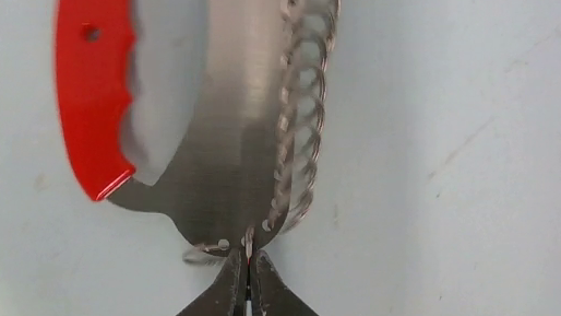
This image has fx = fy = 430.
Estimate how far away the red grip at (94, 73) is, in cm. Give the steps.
True size: about 2.5 cm
Edges: (55, 73), (125, 73)
Size in the image = 125 - 55 = 70 px
Depth = focal length * true size / size in the image = 430 * 2.5 / 70 = 15.4 cm
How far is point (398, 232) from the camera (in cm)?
17.0
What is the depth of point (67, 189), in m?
0.17
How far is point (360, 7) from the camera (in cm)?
15.7
